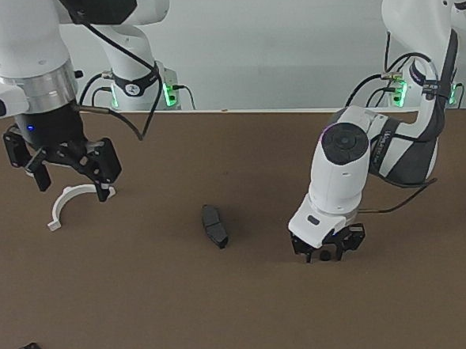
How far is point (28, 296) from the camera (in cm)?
93.4
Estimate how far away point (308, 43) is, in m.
1.841
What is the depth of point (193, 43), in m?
1.812
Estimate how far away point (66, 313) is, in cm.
91.5
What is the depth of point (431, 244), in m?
1.020
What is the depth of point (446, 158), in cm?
115.6
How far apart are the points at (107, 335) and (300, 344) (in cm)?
35.5
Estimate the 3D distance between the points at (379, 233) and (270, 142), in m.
0.351
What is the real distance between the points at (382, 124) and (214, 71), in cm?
130.6
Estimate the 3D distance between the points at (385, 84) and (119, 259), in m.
0.923
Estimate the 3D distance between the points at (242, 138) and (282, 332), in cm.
50.6
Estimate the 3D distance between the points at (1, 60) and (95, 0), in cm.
12.7
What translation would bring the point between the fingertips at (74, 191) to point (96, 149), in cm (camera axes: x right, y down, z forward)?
6.5, -5.2, -8.5
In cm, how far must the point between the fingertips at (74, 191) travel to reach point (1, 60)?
23.7
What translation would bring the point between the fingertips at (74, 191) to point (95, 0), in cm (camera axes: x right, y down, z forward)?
8.8, -22.0, -14.4
